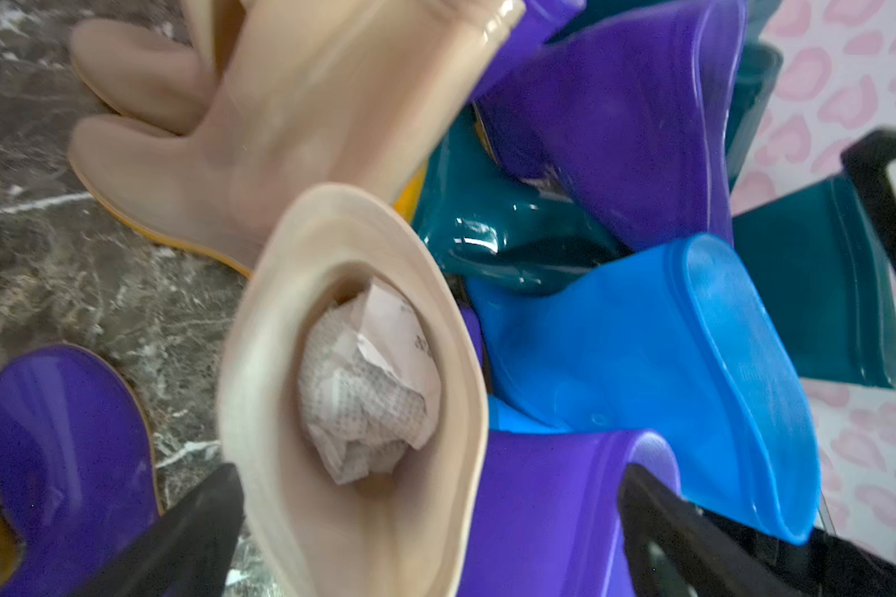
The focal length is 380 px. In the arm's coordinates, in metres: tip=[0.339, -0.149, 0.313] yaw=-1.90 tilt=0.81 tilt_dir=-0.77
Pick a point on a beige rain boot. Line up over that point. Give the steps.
Beige rain boot: pixel (381, 18)
Going straight down, the gripper lands at: (339, 425)
Offset right in the image ≈ 0.004 m
Offset up in the image ≈ 0.199 m
Image right, in the arm's axes = (cos(yaw), sin(yaw)) = (cos(-1.90), sin(-1.90)) = (-0.323, -0.946)
Image up, in the arm's axes = (-sin(yaw), cos(yaw)) = (0.946, -0.323)
Move = offset right × image right + offset up × image up = 0.004 × (-0.323, -0.946) + 0.199 × (0.946, -0.323) = (0.187, -0.068) m
Goal = tip + move = (0.339, -0.149) + (0.187, -0.068) = (0.526, -0.217) m
Distance to move = √(0.187² + (-0.068)²) = 0.199 m
Lined up to begin with (within 0.02 m)? 0.199 ≥ 0.02, so no
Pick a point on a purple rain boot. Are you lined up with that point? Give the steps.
Purple rain boot: pixel (608, 115)
Going straight down, the gripper lands at: (339, 425)
Offset right in the image ≈ 0.158 m
Offset up in the image ≈ 0.178 m
Image right, in the arm's axes = (cos(yaw), sin(yaw)) = (cos(-1.90), sin(-1.90)) = (-0.323, -0.946)
Image up, in the arm's axes = (-sin(yaw), cos(yaw)) = (0.946, -0.323)
Move = offset right × image right + offset up × image up = 0.158 × (-0.323, -0.946) + 0.178 × (0.946, -0.323) = (0.117, -0.207) m
Goal = tip + move = (0.339, -0.149) + (0.117, -0.207) = (0.456, -0.356) m
Distance to move = √(0.117² + (-0.207)²) = 0.238 m
Lined up (within 0.02 m)? 0.238 ≥ 0.02, so no
